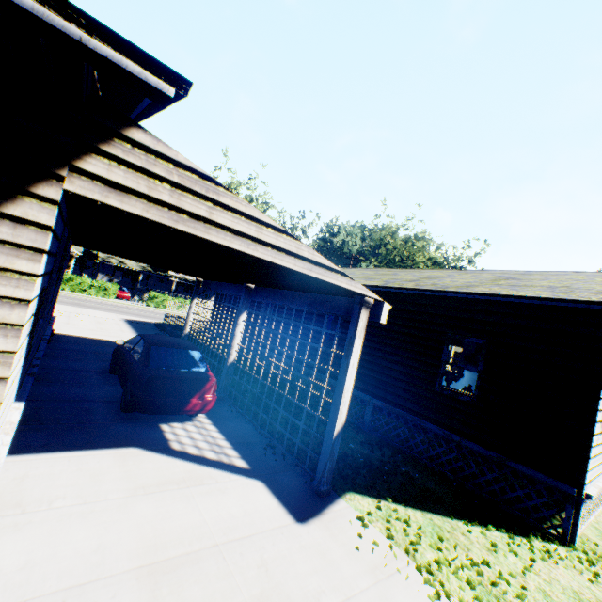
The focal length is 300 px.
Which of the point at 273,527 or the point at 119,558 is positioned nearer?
the point at 119,558

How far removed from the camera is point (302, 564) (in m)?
3.83

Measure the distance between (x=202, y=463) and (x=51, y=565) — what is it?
8.65ft

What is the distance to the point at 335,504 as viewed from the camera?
5.28m

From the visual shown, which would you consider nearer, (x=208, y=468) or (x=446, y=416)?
(x=208, y=468)

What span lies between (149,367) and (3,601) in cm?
439

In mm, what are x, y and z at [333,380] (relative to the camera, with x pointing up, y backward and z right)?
(-2913, -11031, 1189)

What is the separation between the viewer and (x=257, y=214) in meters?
3.97

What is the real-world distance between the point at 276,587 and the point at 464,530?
3.91m

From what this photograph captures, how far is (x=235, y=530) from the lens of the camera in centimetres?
413

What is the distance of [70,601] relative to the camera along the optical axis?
9.18 feet

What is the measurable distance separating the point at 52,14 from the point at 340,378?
5.44 metres

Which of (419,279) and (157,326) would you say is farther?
(157,326)

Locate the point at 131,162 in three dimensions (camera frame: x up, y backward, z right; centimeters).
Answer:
(142, -307, -173)

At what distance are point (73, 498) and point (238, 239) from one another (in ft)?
13.5

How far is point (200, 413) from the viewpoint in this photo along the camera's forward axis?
7.16 m

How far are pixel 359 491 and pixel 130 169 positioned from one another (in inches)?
256

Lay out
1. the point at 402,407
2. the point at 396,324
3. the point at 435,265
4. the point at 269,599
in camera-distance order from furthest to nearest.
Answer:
the point at 435,265, the point at 396,324, the point at 402,407, the point at 269,599

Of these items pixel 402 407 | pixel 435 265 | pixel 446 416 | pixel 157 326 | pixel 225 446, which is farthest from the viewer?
pixel 435 265

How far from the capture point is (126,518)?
3.91 m

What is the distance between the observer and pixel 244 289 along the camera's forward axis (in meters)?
9.53

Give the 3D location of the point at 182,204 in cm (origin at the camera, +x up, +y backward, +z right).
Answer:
(109, -340, -134)

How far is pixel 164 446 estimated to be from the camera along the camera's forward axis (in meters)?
5.87
